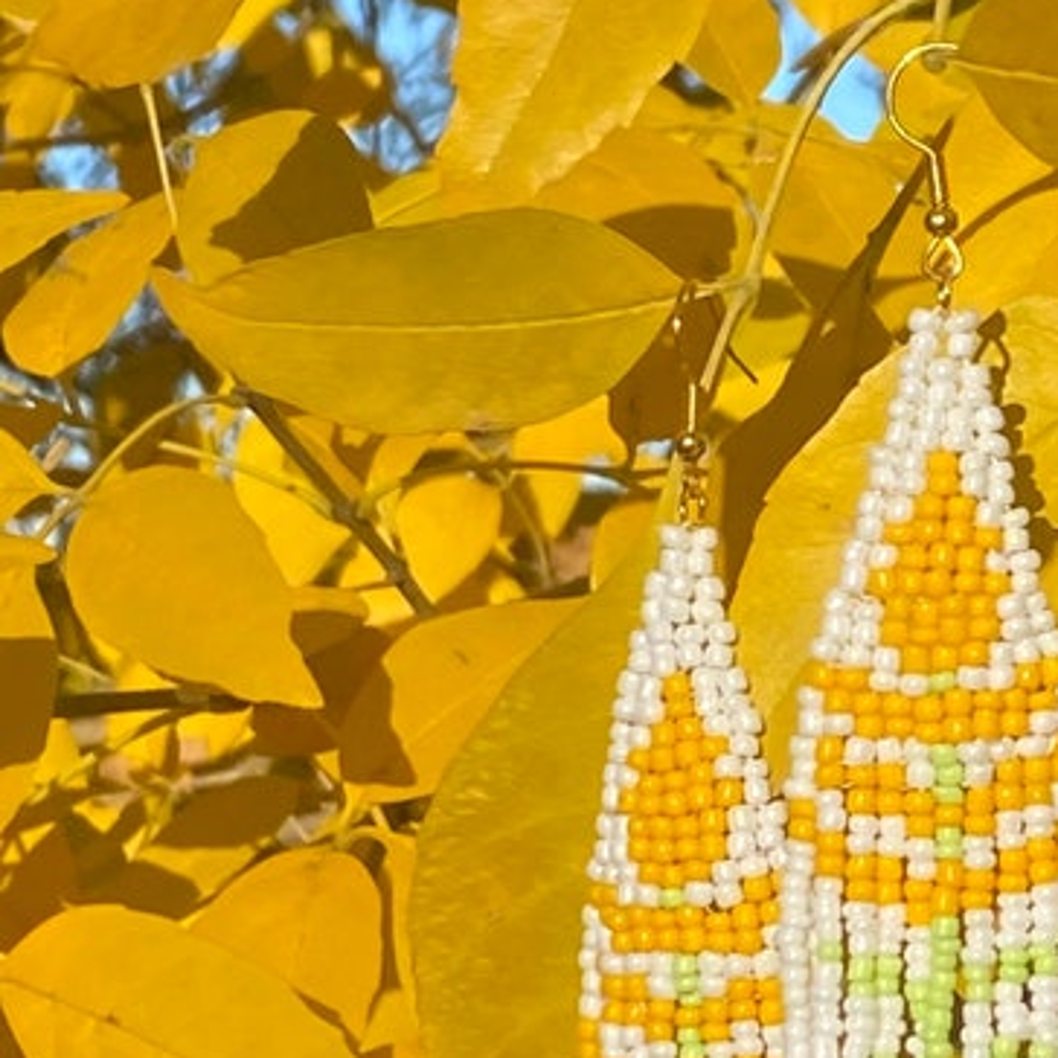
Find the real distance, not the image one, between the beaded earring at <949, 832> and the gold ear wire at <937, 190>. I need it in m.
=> approx. 0.056 metres
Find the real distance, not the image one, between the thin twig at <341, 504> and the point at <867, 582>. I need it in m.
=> approx. 0.115 metres
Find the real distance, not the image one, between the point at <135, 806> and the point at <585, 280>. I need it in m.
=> approx. 0.177 metres
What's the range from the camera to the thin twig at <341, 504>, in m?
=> approx. 0.354 metres
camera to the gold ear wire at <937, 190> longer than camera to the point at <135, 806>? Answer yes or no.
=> no
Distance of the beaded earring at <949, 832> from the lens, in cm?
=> approx. 25.5 centimetres
